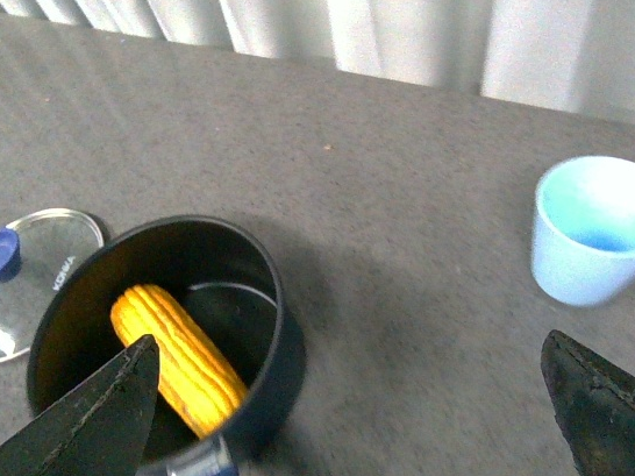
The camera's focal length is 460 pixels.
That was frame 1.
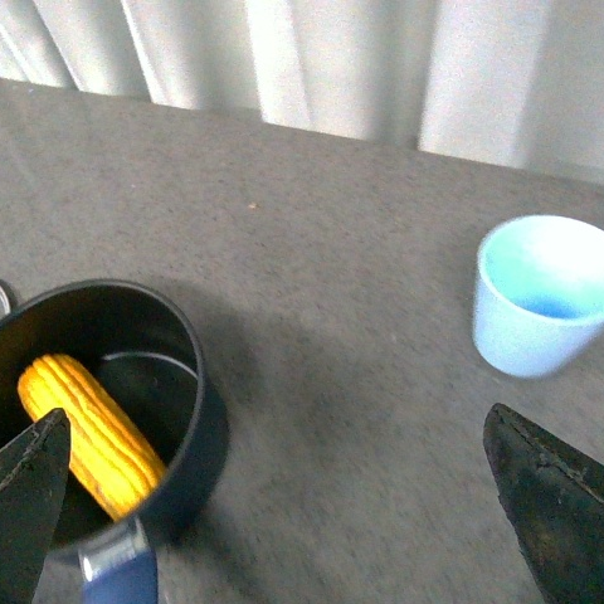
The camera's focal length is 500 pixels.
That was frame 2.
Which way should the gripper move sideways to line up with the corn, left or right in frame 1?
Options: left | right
left
